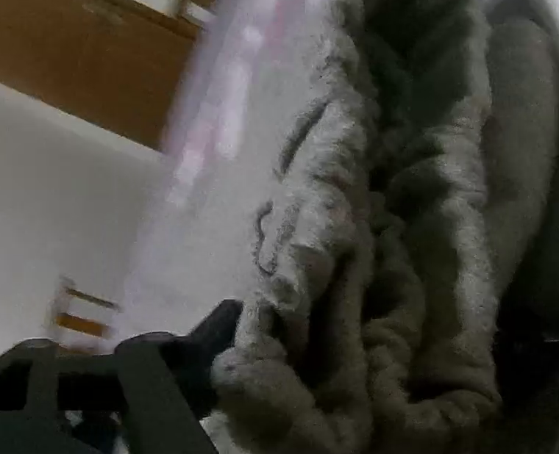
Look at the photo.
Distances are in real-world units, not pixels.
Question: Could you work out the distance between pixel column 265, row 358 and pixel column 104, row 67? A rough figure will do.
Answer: 2.4 m

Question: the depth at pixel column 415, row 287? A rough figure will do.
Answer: 0.1 m

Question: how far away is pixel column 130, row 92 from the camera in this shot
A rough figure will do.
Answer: 2.3 m

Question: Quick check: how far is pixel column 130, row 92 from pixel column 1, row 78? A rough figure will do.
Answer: 0.7 m

